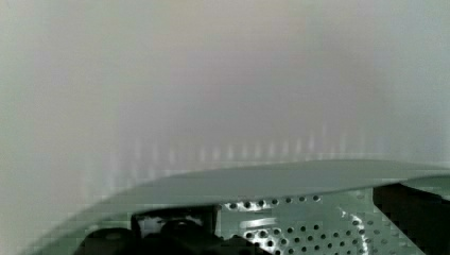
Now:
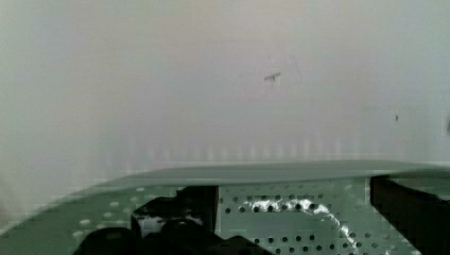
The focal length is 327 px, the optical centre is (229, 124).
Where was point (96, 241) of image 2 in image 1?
on the gripper
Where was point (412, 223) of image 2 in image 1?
on the gripper
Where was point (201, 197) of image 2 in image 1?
on the gripper
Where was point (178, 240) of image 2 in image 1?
on the gripper
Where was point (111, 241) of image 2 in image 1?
on the gripper
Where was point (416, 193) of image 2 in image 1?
on the gripper
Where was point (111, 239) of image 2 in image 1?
on the gripper
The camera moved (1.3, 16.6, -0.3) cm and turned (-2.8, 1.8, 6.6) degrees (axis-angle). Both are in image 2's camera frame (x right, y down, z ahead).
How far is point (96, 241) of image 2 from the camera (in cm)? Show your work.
Same point in image 1: it moves with the camera, so can't triangulate
Depth by eye ≈ 9.4 cm
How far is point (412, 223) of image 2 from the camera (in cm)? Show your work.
Same point in image 1: it moves with the camera, so can't triangulate
Depth by eye ≈ 13.8 cm
